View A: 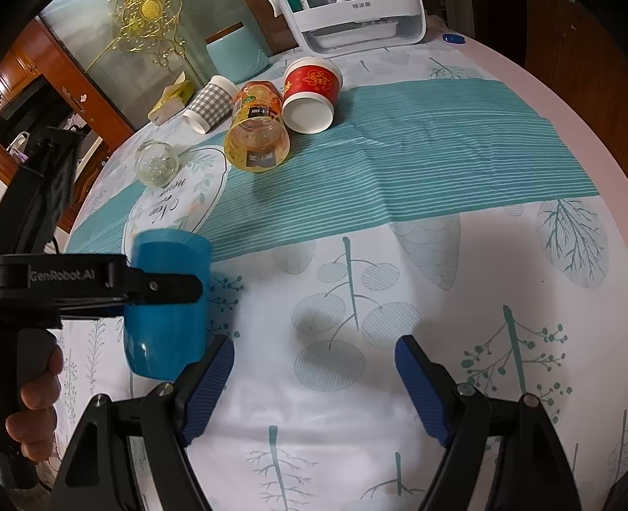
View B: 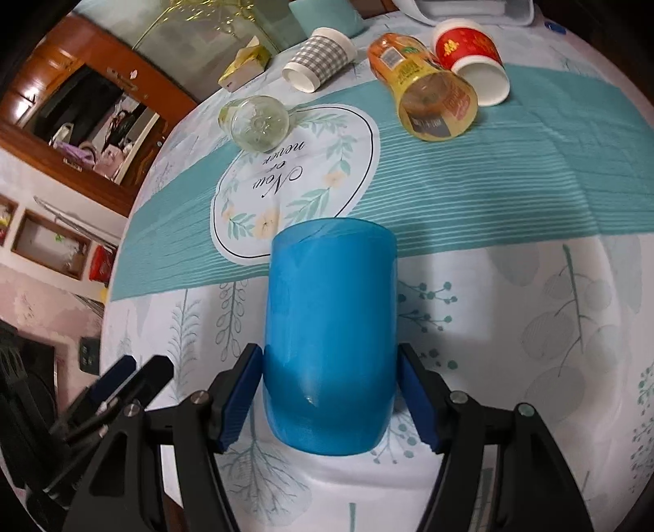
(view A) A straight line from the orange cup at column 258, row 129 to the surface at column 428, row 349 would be 23.0 cm long.
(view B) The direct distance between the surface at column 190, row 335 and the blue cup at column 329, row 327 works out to 19.3 cm.
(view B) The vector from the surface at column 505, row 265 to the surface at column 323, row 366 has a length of 11.7 cm.
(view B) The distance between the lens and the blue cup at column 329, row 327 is 9.4 cm.
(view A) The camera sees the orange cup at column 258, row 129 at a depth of 21.6 cm.
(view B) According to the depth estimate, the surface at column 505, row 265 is 11.9 cm from the camera.
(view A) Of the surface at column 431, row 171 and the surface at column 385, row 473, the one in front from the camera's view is the surface at column 385, row 473.
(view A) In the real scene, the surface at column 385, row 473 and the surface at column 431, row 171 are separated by 22.1 cm, point to point.
